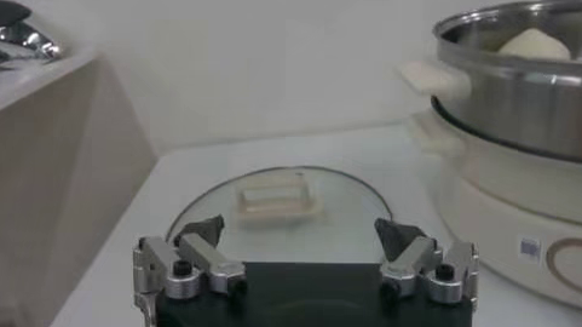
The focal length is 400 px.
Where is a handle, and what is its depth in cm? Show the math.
Pixel: (437, 80)
Edge pixels: (399, 71), (470, 88)
Size in pixels = sqrt((470 - 399)**2 + (88 - 71)**2) = 73 px
Actual size ~ 6.7 cm
Depth = focal length * actual size / size in pixels = 400 * 6.7 / 73 = 36.7 cm
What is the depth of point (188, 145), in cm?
75.0
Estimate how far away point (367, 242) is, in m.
0.45
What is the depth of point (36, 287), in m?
0.91
